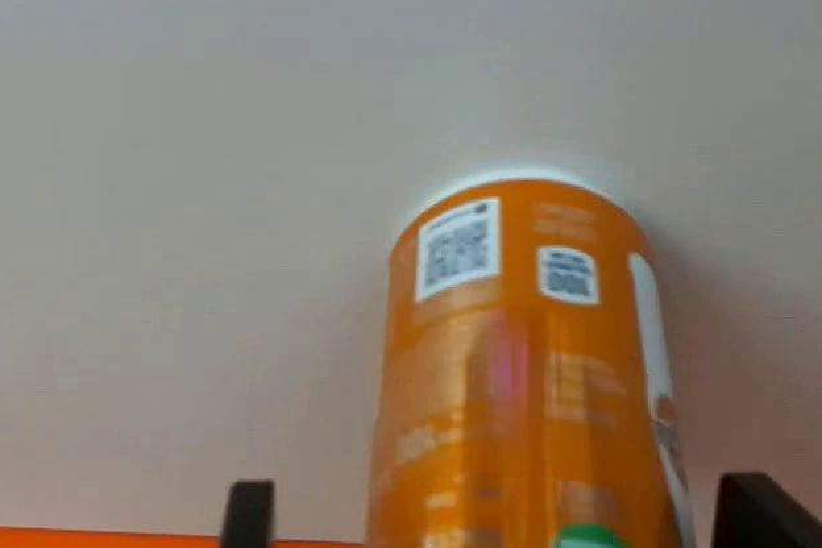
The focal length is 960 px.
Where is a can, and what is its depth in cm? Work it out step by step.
Position in the image: (526, 403)
Endpoints: (371, 456), (680, 454)
Apparent span = sqrt((680 - 371)^2 + (456 - 454)^2) = 309 px
Real span: about 5.2 cm
Distance from the camera = focal length * real span / apparent span = 960 * 5.2 / 309 = 16.2 cm
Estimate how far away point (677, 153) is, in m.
0.185
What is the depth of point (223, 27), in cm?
17.4
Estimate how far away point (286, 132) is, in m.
0.191
